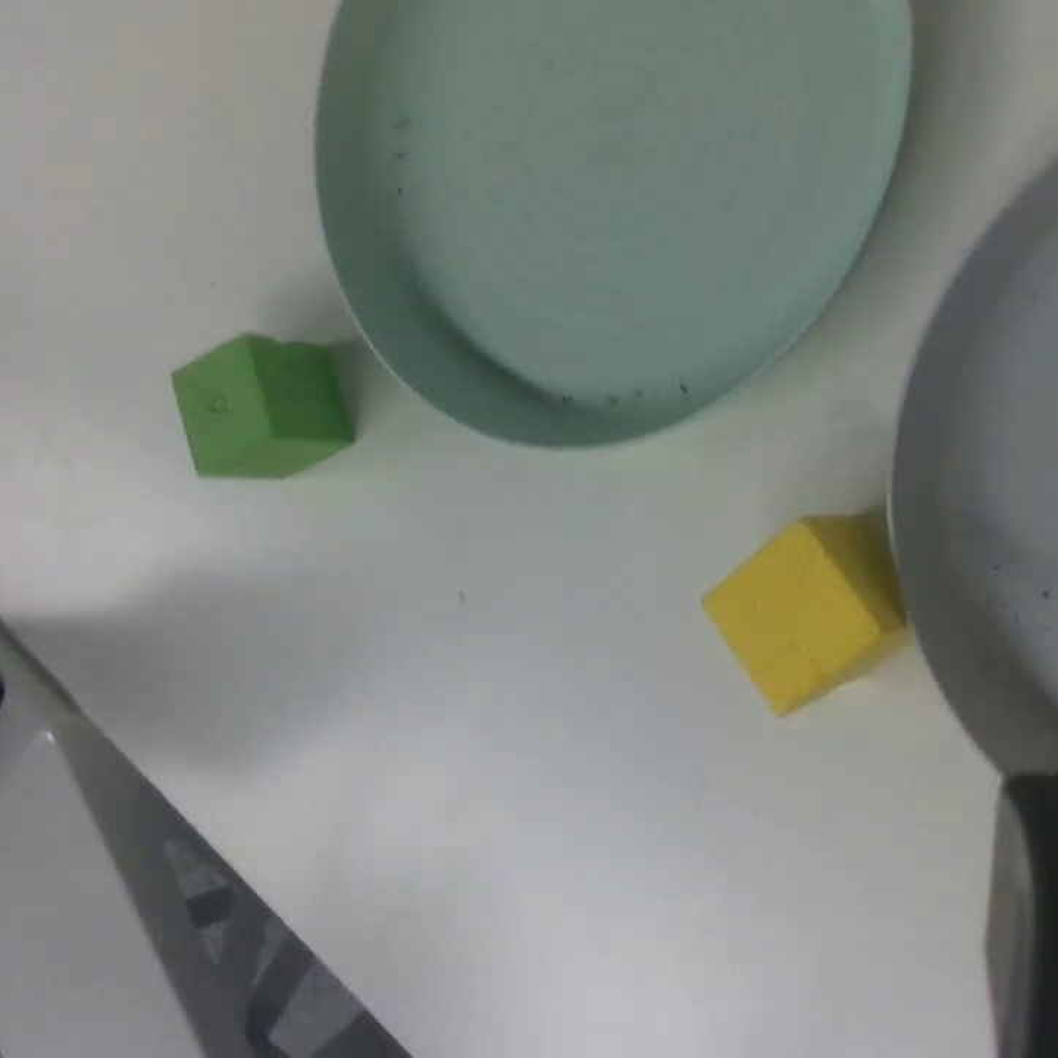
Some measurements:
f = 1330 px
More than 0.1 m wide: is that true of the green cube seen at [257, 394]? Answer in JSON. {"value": false}
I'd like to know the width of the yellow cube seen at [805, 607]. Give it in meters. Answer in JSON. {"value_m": 0.047}
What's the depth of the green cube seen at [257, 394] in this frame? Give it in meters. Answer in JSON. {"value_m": 0.393}
